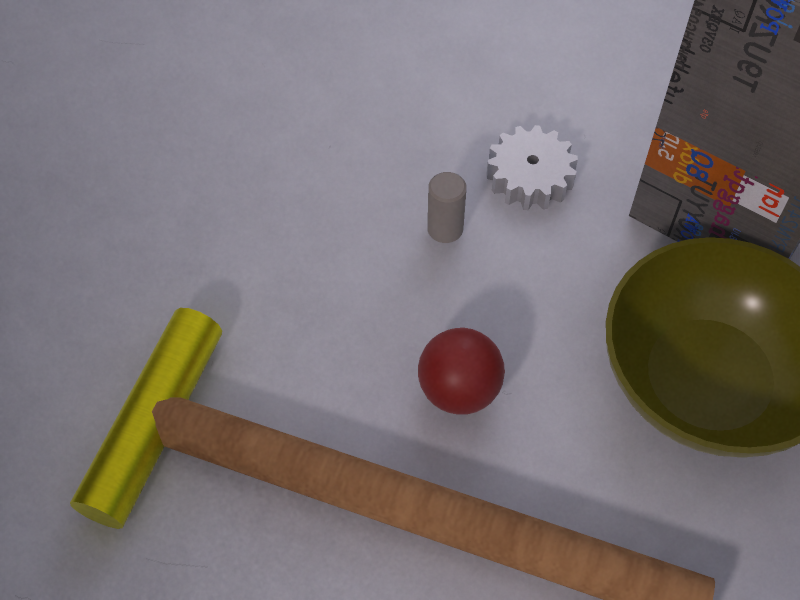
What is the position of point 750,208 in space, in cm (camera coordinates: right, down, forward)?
(17.6, -4.6, 53.0)

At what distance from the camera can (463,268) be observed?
0.577 meters

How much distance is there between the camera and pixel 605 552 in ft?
1.542

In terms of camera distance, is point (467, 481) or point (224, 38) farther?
point (224, 38)

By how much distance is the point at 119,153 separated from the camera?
2.036ft

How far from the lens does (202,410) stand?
1.669 ft

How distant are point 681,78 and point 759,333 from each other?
143 mm

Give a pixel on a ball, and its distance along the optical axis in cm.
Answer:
(461,371), 50.0 cm

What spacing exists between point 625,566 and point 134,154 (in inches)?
14.20

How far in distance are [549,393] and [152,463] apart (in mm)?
199

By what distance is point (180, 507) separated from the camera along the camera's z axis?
20.01 inches

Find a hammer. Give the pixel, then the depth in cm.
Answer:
[344,482], 48.8 cm

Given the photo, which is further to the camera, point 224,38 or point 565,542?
point 224,38

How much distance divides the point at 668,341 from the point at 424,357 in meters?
0.133

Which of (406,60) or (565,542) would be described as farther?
(406,60)

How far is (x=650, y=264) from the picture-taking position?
0.534 meters

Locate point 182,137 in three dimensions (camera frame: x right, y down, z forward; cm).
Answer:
(-12.9, -9.6, 62.7)

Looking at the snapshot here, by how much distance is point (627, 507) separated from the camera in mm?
507

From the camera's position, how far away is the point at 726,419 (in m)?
0.525
